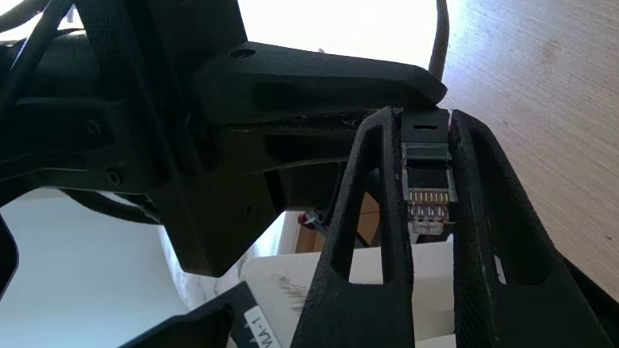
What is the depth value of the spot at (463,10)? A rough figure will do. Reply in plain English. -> About 18 inches from the camera.
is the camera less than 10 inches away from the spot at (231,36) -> yes
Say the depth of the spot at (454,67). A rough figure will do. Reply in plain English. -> 19 inches from the camera.
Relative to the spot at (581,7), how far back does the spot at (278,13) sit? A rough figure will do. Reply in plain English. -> 21 inches farther.
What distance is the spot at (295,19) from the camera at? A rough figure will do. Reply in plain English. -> 32 inches, roughly.
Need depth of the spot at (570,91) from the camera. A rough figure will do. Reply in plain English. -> 14 inches.
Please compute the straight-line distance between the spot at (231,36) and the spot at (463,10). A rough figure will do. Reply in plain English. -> Estimated: 13 inches.
